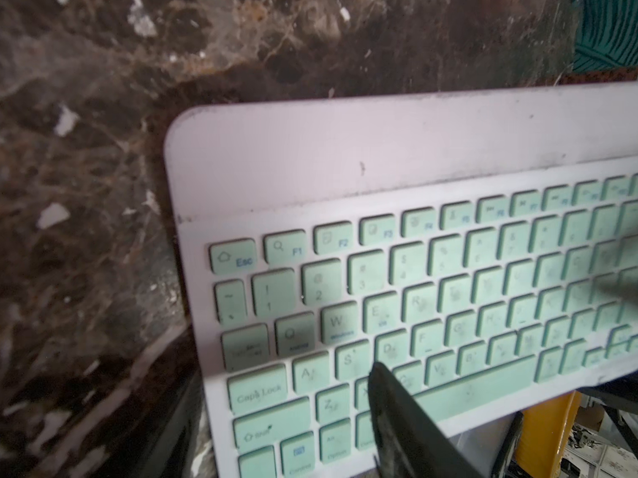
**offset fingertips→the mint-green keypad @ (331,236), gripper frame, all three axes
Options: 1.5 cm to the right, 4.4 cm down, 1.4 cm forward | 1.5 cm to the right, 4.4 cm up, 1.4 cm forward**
1.5 cm to the right, 4.4 cm up, 1.4 cm forward

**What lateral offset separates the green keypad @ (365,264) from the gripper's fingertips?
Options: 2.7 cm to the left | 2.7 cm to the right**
2.7 cm to the right

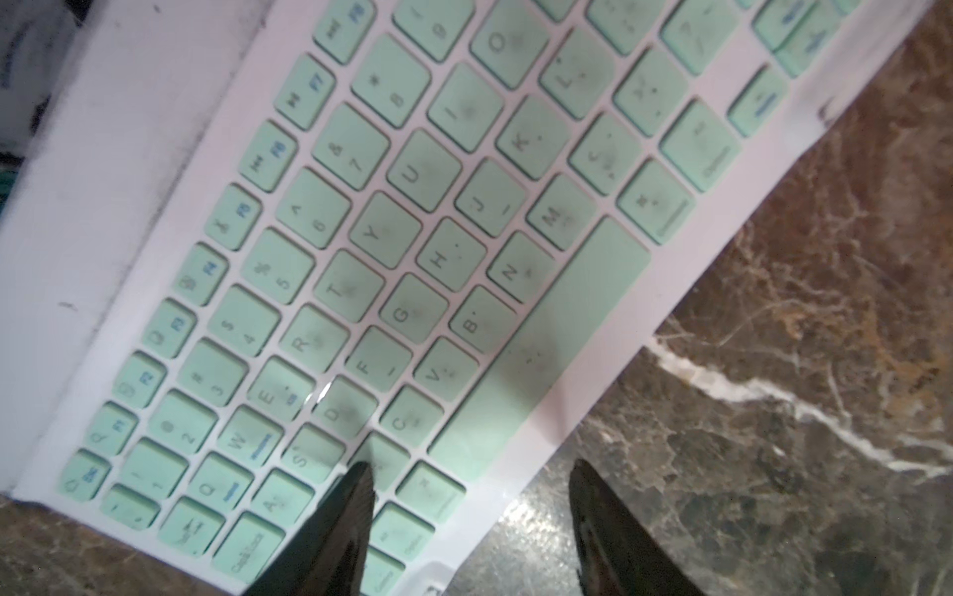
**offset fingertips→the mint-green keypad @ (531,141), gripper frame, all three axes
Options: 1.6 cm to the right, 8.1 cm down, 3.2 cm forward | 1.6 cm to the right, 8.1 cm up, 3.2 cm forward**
1.6 cm to the right, 8.1 cm up, 3.2 cm forward

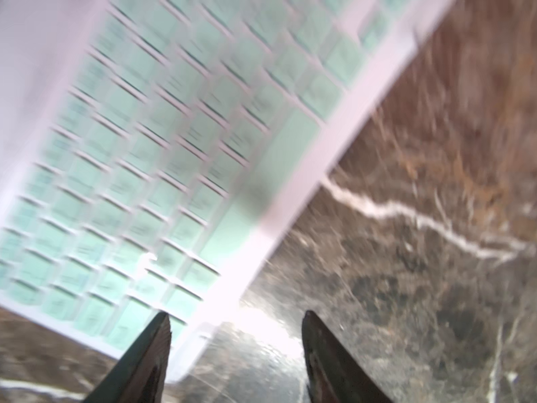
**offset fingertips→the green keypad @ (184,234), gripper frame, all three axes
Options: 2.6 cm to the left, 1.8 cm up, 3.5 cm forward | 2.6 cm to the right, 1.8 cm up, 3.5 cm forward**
2.6 cm to the left, 1.8 cm up, 3.5 cm forward

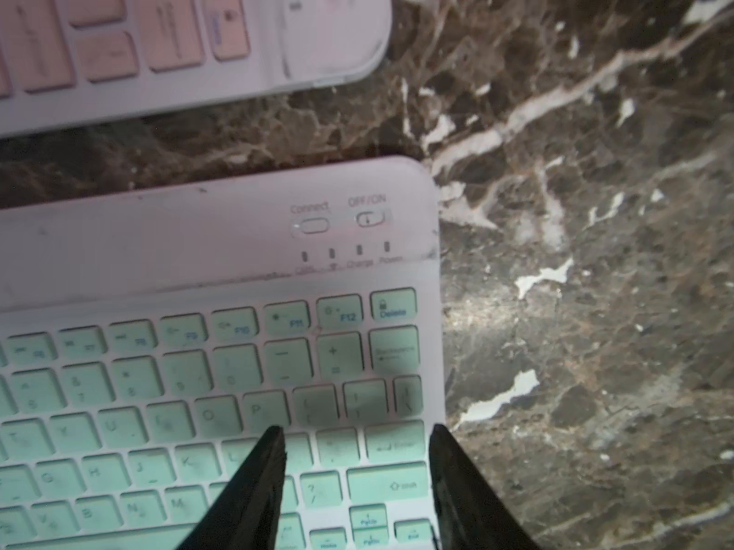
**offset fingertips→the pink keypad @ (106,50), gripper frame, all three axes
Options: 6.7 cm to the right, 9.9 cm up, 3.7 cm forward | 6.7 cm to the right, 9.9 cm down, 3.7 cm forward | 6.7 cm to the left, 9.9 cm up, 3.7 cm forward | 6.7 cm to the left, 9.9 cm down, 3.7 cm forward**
6.7 cm to the left, 9.9 cm up, 3.7 cm forward

